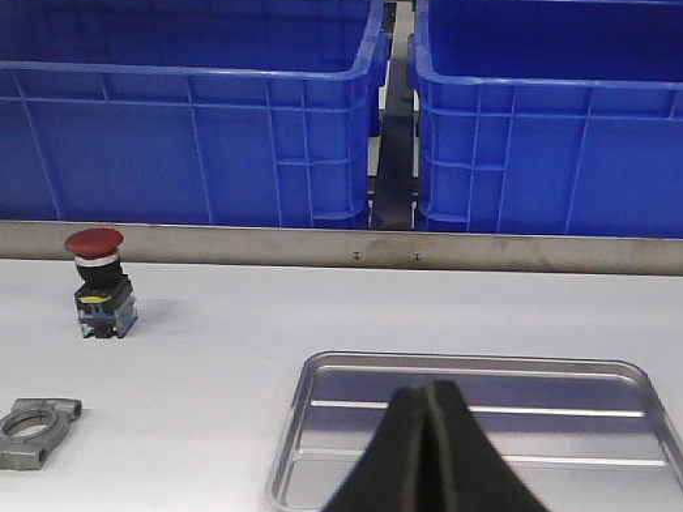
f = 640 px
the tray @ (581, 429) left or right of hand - right
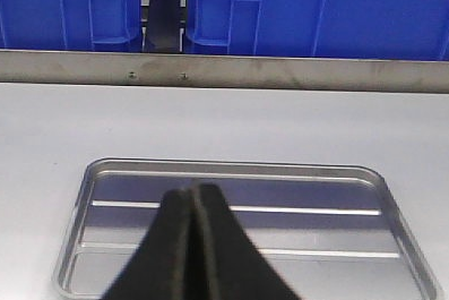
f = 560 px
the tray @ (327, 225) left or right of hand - right
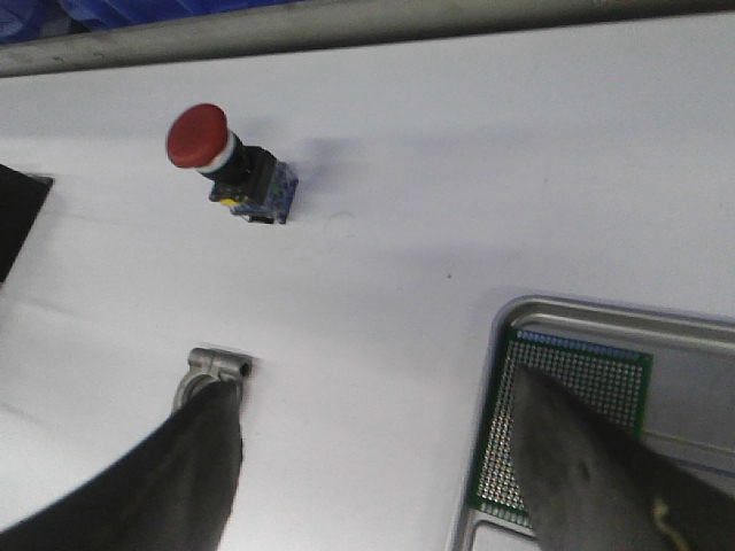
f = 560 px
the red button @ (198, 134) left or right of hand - left
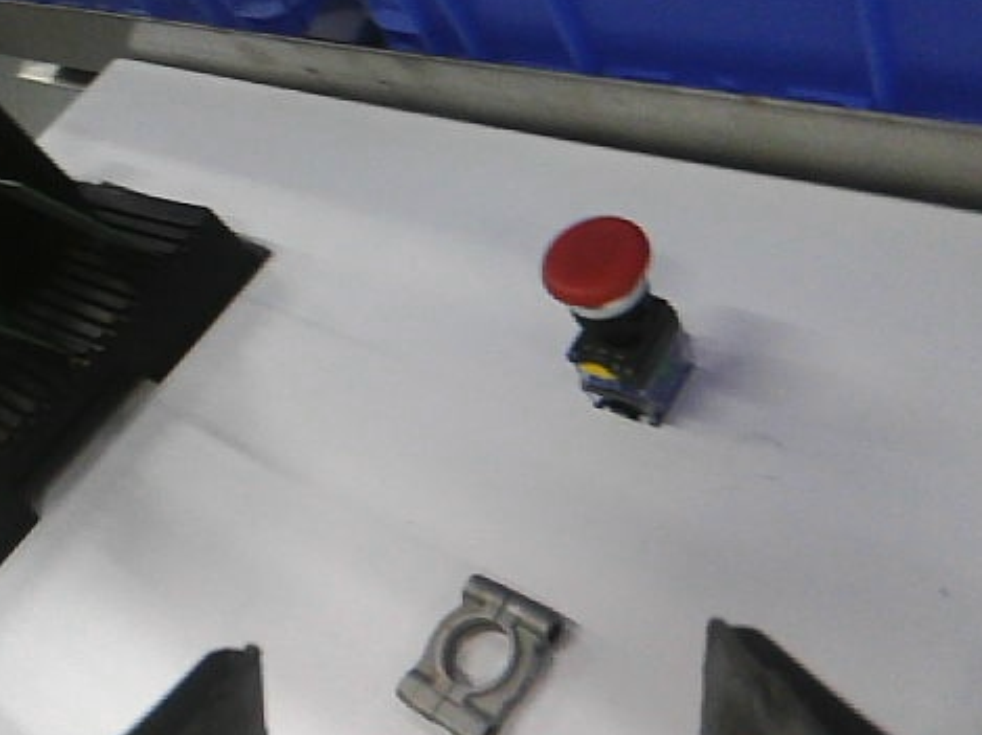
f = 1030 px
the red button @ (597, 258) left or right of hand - right
